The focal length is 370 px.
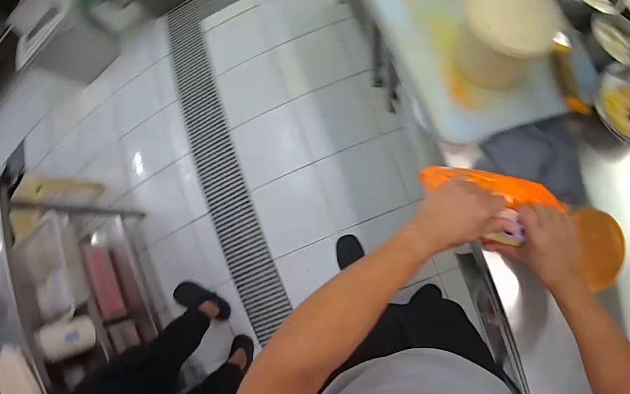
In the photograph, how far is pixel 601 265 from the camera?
47.4 cm

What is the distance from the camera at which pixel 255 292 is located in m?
1.529

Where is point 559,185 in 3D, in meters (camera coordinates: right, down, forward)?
(0.385, -0.032, 0.491)

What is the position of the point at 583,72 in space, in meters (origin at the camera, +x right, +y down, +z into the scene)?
(0.458, -0.254, 0.501)

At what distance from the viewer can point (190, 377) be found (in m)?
1.524

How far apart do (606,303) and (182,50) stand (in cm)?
200.2

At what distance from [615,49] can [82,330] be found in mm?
1602

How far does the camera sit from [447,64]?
0.557 meters

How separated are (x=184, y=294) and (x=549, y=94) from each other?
152.4cm

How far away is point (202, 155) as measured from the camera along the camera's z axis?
1644 millimetres

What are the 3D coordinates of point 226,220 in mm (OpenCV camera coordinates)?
(-394, 94, 1588)

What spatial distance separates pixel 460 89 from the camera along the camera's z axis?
1.833 ft

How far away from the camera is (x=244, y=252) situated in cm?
155.7

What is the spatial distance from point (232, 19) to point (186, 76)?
0.348 meters

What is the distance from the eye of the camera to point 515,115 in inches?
21.39

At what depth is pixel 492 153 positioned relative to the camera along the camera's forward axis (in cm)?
54.8

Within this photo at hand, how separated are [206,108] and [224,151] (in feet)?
0.836

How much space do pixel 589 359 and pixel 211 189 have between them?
1.539 meters
